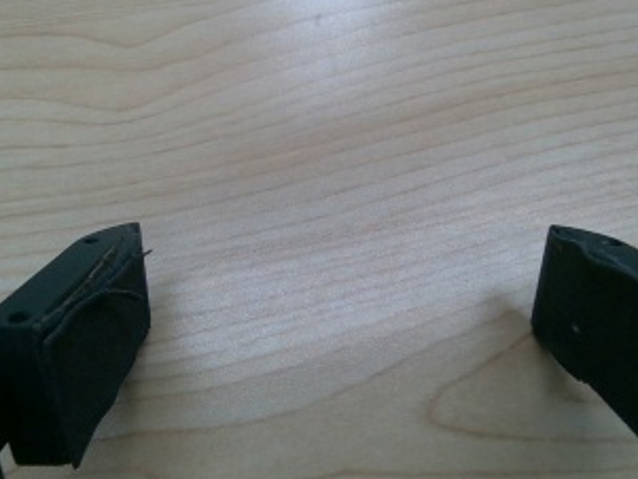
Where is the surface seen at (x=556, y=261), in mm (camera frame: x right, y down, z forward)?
(42, 4, 85)

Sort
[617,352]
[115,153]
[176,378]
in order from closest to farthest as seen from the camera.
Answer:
[617,352] → [176,378] → [115,153]

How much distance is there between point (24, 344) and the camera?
0.185ft

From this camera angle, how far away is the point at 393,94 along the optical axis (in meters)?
0.130

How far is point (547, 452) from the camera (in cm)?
9.1

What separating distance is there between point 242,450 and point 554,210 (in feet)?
0.298

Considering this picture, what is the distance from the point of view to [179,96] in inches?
4.98

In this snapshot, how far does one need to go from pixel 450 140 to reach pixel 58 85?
0.110 metres

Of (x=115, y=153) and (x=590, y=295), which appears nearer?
(x=590, y=295)

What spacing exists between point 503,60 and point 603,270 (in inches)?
3.36

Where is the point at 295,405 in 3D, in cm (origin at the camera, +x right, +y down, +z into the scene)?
(-0.5, 3.4, 9.2)

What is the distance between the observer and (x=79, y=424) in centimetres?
6.5

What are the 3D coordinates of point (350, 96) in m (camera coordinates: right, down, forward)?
(0.009, -0.040, 0.129)

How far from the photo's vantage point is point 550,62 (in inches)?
5.41

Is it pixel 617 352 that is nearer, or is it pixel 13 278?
pixel 617 352

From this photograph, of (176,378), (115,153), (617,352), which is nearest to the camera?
(617,352)

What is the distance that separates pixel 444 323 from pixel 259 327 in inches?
1.58

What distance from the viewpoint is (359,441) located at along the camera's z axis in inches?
3.54

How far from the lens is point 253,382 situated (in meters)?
0.094

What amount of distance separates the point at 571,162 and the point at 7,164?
0.479ft

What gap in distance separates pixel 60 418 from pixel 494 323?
0.084 meters

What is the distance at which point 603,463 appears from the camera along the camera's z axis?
9.0 centimetres
